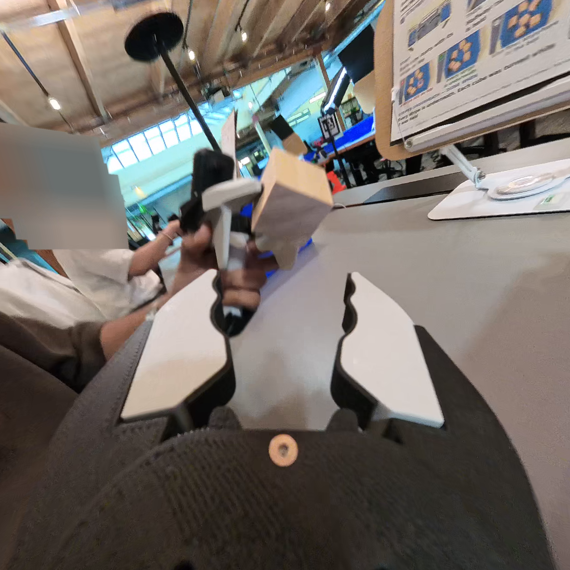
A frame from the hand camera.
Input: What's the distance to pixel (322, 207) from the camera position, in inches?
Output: 5.6
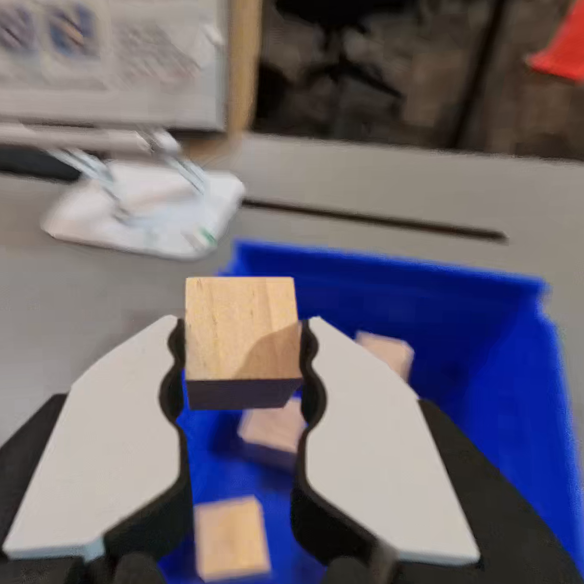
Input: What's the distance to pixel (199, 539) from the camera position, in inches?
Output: 8.8
